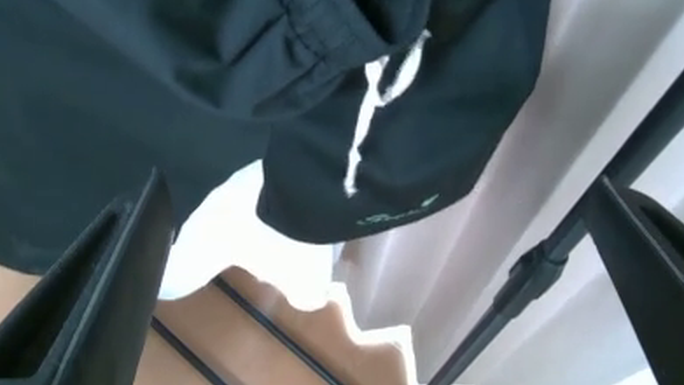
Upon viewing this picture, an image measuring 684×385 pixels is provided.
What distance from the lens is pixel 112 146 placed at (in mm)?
440

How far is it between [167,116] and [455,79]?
0.260 m

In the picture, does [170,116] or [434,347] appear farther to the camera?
[434,347]

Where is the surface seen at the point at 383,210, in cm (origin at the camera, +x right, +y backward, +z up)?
(4.5, -60.3, -2.0)

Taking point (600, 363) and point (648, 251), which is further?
point (600, 363)

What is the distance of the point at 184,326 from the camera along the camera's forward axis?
1.200 metres

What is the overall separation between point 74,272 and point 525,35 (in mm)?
505

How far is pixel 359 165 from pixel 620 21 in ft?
0.892

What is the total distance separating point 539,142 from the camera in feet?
2.215

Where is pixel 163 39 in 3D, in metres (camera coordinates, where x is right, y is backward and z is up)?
(-0.103, -0.329, 0.088)

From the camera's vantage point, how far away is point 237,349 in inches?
46.91

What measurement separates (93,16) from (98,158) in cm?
15.6

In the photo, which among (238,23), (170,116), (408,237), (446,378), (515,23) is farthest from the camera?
(408,237)

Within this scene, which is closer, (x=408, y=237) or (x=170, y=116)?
(x=170, y=116)

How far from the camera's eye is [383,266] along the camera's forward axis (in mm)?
1017

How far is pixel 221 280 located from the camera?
4.186ft

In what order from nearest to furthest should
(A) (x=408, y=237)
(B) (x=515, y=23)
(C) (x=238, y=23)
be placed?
(C) (x=238, y=23), (B) (x=515, y=23), (A) (x=408, y=237)

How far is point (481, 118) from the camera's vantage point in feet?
1.855

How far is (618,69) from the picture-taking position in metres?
0.522

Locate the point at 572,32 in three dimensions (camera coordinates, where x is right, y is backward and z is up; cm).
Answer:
(24.7, -61.1, 17.1)

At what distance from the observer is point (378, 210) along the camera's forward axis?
23.65 inches

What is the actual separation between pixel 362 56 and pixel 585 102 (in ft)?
1.044

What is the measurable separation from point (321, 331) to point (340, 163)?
0.792 metres
